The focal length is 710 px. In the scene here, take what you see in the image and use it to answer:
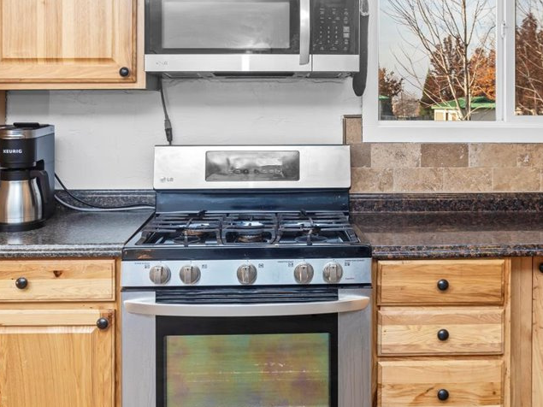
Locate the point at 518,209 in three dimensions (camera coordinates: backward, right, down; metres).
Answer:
(-2.83, 1.01, 0.02)

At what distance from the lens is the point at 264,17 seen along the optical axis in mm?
2469

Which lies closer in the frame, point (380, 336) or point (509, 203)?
point (380, 336)

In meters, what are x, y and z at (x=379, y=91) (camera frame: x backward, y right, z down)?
(-2.89, 0.45, -0.46)

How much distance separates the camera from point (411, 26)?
9.51 feet

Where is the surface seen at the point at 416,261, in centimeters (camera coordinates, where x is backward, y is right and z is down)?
(-223, 46, 18)

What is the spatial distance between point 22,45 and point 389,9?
1.43 meters

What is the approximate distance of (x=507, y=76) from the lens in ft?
9.47

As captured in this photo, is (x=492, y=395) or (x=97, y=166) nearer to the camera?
(x=492, y=395)

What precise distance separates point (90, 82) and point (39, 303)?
0.81 meters

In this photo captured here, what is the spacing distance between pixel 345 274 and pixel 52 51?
1.31 meters

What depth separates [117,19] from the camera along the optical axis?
2.52m

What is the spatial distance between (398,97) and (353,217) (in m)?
0.56

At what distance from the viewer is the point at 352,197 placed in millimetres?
2823

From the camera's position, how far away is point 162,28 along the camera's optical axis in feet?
8.12

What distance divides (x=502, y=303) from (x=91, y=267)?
1.30 metres

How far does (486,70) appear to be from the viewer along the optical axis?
291 centimetres

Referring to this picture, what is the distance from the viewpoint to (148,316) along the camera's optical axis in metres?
2.20

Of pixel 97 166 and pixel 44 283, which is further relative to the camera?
pixel 97 166

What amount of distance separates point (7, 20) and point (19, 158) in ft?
1.64

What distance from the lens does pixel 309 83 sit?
2.84 m
